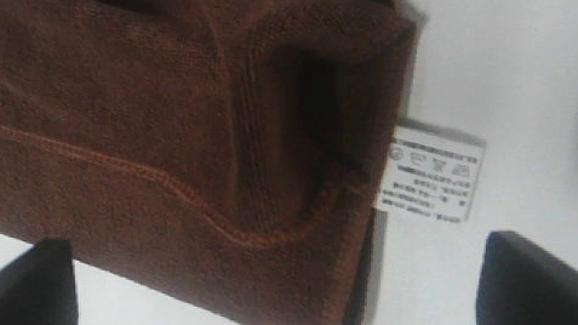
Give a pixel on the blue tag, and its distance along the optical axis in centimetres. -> No blue tag visible
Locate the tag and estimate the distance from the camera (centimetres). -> (429, 171), 17.6 centimeters
